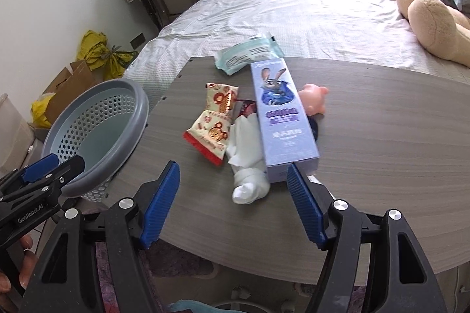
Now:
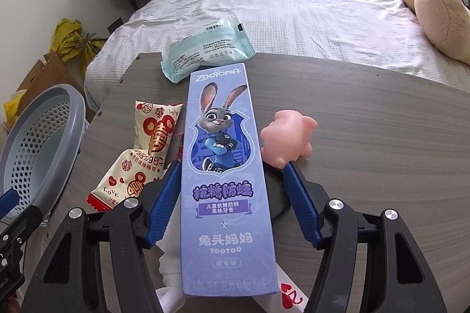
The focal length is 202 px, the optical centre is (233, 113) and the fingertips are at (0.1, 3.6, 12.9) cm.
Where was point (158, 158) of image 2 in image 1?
[229, 114]
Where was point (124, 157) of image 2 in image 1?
[205, 114]
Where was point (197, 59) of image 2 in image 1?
[245, 58]
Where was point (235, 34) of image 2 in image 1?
[269, 43]
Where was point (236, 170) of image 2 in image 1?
[288, 103]
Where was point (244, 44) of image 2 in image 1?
[276, 49]
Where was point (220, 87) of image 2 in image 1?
[271, 69]
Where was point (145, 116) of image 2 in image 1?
[215, 91]
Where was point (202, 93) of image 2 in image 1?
[261, 72]
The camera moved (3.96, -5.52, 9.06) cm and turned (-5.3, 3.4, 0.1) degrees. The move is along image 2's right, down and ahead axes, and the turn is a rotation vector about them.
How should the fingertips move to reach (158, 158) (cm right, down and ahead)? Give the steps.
Match in image 1: (229, 114)
Lens distortion: small
Corrected for the turn = (229, 114) rotated by (5.3, -3.4, -0.1) degrees = (217, 95)
Shift in y = 95 - 158 = -63 px
Pixels from centre = 95 - 113 = -18 px
Depth = (focal length * move down - pixels from centre * move ahead) / shift = (202 * (-5.52) - (-18) * 9.06) / (-63) = (-1115.04 - (-163.08)) / (-63) = -951.96 / (-63) = 15.1 cm
Right of the camera ~ -6.1 cm
Down from the camera ~ 3.7 cm
Offset = (right, down, depth) - fingertips = (-6.1, 3.7, 15.1) - (0.1, 3.6, 12.9) = (-6.2, 0.1, 2.2) cm
Between the fingers? no
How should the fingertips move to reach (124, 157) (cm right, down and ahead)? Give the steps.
Match in image 1: (205, 114)
Lens distortion: too large to triangulate
Depth by eye ~ 14.0 cm
Right of the camera ~ -8.6 cm
Down from the camera ~ 3.5 cm
Offset = (right, down, depth) - fingertips = (-8.6, 3.5, 14.0) - (0.1, 3.6, 12.9) = (-8.7, -0.1, 1.1) cm
Between the fingers? no
